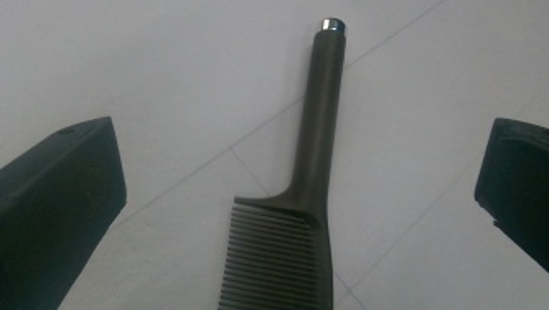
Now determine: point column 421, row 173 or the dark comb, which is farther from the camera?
Point column 421, row 173 is the farther one.
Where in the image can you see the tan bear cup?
I can't find the tan bear cup in this picture.
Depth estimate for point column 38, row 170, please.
That's 6.3 cm.
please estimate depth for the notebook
I can't see the notebook here.
